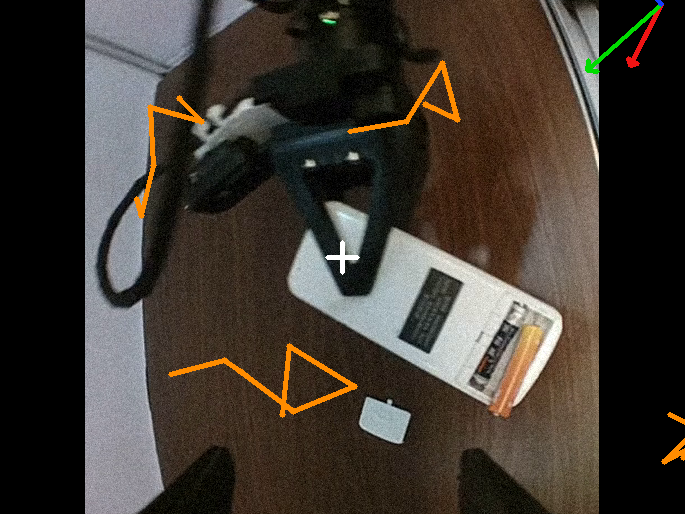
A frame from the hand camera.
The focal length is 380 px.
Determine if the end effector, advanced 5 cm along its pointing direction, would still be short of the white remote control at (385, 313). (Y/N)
Y
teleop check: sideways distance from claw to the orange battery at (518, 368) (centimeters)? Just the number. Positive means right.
7.7
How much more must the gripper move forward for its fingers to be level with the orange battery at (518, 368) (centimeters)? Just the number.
5.9
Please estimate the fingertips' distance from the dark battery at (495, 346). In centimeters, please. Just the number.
9.6
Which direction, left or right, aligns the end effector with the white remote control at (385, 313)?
right
